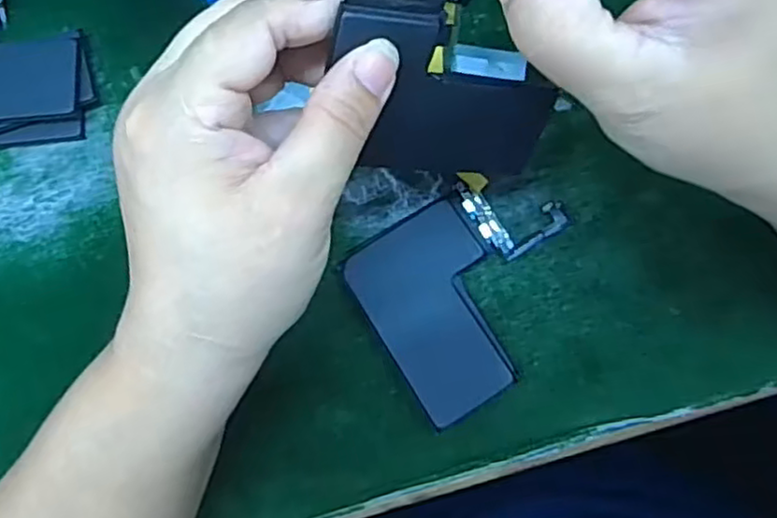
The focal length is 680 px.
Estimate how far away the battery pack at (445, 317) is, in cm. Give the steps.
Endpoints: (378, 337), (567, 220)
Actual size ≈ 9.0 cm
Size in pixels = √((567 - 378)² + (337 - 220)²) = 222 px
Distance from the camera = focal length · actual size / size in pixels = 680 · 9.0 / 222 = 27.6 cm
